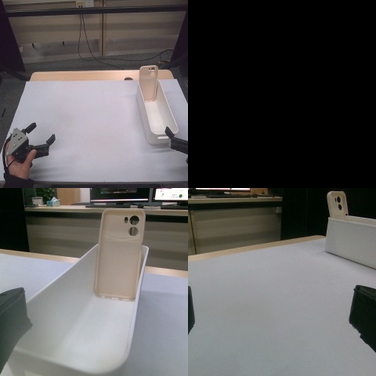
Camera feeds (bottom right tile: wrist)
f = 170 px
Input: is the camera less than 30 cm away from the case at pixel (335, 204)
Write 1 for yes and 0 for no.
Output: 0
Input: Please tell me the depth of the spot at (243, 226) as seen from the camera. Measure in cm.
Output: It's about 162.7 cm away.
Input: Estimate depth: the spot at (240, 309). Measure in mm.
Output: It's about 257 mm away.
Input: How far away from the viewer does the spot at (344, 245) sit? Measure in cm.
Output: Somewhere near 47.0 cm.
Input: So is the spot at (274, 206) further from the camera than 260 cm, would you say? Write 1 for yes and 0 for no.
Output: 0
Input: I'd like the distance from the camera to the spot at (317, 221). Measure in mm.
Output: 1440 mm from the camera.
